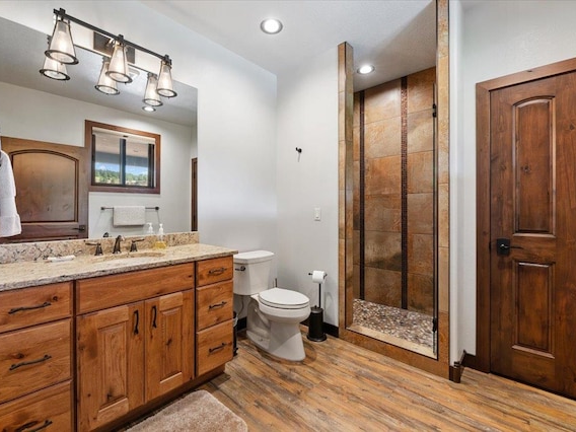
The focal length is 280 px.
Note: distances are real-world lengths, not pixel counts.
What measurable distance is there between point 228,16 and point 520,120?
227cm

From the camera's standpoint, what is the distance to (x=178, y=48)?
2305 mm

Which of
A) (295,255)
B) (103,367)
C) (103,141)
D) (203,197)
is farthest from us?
(295,255)

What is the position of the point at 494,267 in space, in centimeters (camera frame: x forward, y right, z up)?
(203, 149, -37)

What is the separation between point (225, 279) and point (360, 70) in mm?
2617

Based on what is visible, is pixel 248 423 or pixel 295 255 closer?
pixel 248 423

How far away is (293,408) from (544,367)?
167 centimetres

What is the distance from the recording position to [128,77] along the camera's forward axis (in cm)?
192

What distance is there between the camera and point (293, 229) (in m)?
2.97

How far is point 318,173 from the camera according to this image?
2.74 m

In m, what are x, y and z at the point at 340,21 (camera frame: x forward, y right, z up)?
(2.24, 0.42, 1.56)

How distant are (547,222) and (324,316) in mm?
1861

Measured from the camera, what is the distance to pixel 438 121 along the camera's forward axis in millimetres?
2012

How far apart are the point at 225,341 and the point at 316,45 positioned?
8.61 ft

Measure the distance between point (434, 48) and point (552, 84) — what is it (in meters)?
1.12

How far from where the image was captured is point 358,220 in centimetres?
360

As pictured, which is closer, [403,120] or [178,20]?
[178,20]

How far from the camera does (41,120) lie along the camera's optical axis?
1.70 meters

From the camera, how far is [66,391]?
1301mm

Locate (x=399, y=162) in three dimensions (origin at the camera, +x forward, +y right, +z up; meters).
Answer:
(3.23, 1.28, 0.62)

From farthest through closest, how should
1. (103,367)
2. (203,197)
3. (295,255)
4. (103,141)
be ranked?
(295,255) > (203,197) > (103,141) > (103,367)

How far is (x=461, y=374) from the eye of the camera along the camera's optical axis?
79.9 inches

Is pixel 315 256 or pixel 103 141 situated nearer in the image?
pixel 103 141
